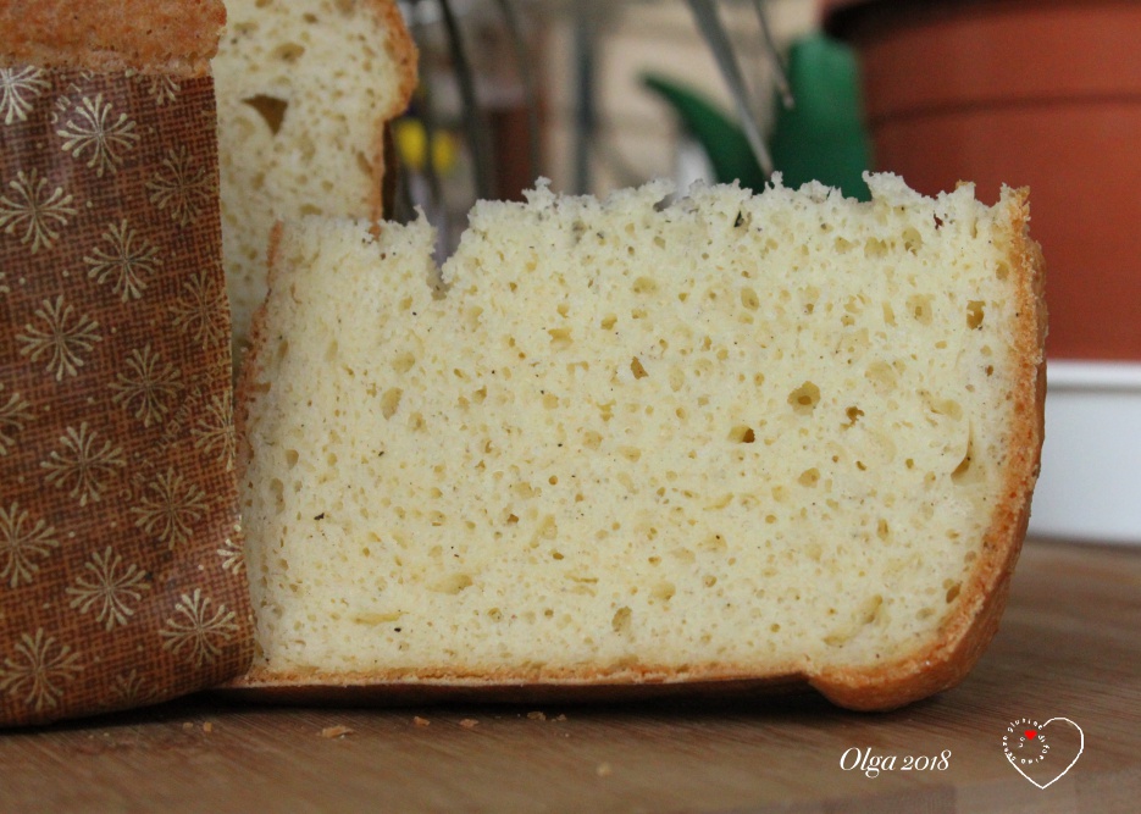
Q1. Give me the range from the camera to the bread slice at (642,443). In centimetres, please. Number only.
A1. 29.1

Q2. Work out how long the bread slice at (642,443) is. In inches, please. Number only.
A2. 5.1

